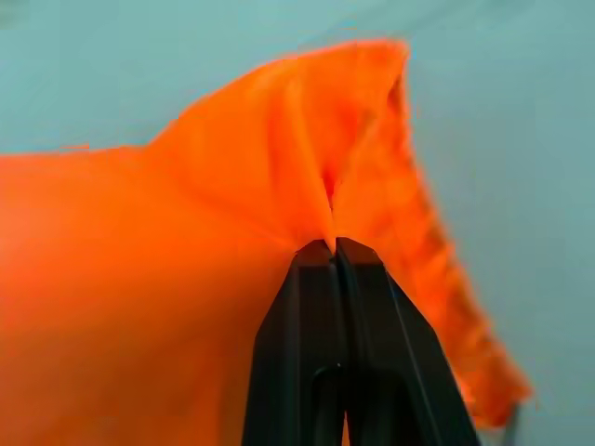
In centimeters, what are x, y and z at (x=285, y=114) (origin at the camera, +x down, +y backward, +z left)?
(-3.6, -11.9, 0.4)

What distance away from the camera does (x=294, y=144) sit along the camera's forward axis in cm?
11.3

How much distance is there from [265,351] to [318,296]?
1.4 cm

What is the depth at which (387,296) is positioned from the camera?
6.8 cm

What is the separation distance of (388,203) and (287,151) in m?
0.04

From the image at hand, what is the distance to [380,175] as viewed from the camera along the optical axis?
0.379 ft

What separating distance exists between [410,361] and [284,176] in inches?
2.68

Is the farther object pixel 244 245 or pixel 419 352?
pixel 244 245

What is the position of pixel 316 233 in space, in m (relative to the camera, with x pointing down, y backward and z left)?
(0.003, -0.102, -0.005)

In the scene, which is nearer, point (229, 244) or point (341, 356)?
point (341, 356)

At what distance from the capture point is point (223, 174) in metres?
0.12

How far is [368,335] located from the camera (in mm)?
61

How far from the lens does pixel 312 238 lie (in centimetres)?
10.2

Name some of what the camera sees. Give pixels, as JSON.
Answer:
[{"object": "orange pouch", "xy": [187, 280]}]

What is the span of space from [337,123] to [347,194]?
0.03m

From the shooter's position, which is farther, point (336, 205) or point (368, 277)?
point (336, 205)

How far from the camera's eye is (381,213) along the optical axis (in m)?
0.11

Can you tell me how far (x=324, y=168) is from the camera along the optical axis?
112 mm
